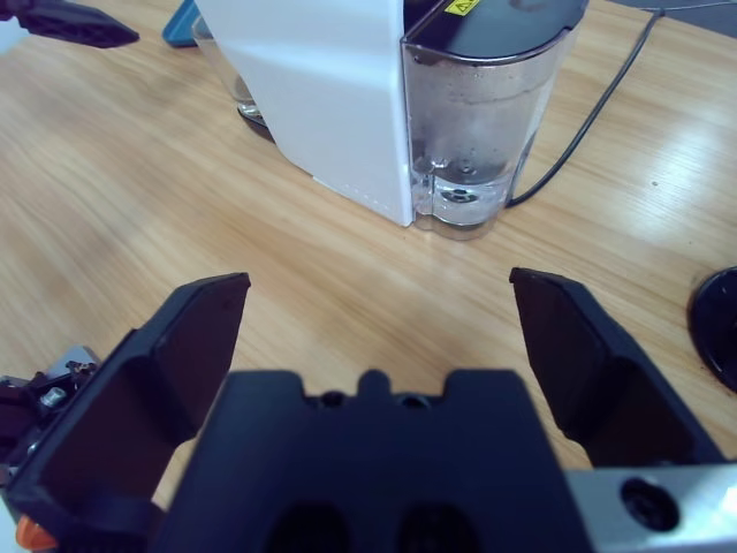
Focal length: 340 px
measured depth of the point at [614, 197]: 309mm
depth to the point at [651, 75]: 360mm
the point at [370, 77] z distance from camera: 203mm
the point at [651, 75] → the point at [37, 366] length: 699mm
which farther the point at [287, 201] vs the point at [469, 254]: the point at [287, 201]
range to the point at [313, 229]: 341mm
